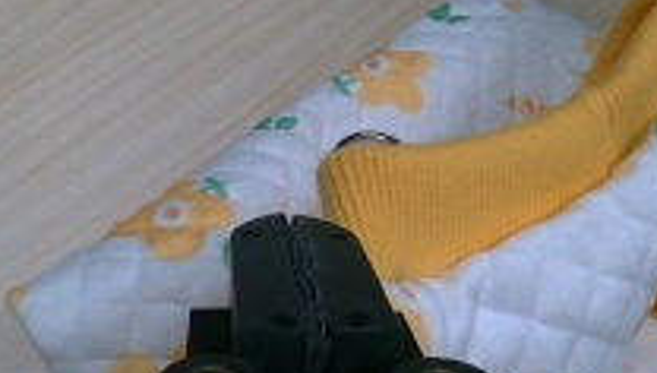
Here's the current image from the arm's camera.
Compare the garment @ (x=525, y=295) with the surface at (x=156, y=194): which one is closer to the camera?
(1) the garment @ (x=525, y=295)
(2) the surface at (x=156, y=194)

(1) the garment @ (x=525, y=295)

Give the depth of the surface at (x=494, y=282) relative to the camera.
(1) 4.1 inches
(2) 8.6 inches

(1) 4.1 inches

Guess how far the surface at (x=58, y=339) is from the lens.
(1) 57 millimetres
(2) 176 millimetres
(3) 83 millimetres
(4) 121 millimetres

(4) 121 millimetres

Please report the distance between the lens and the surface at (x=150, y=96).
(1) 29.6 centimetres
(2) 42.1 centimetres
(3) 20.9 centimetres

(3) 20.9 centimetres

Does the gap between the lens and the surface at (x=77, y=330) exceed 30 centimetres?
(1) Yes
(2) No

(2) No

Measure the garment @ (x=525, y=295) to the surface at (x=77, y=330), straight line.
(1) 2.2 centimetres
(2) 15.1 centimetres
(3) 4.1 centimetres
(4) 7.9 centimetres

(4) 7.9 centimetres

